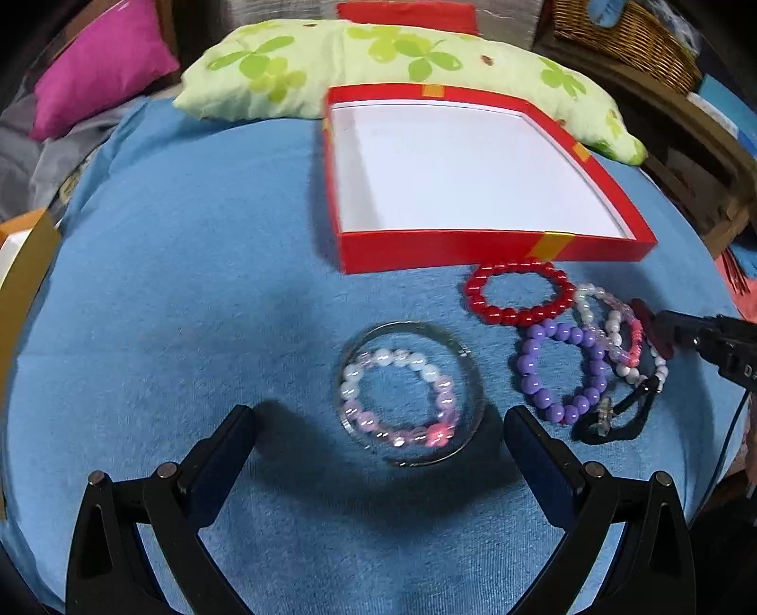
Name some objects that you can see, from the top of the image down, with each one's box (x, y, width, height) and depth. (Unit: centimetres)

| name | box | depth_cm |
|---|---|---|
| red box lid | [323, 84, 333, 189] | 19.9 |
| red bead bracelet | [464, 261, 111, 66] | 13.5 |
| purple bead bracelet | [516, 318, 95, 107] | 11.3 |
| pink white bead bracelet | [339, 348, 121, 100] | 10.7 |

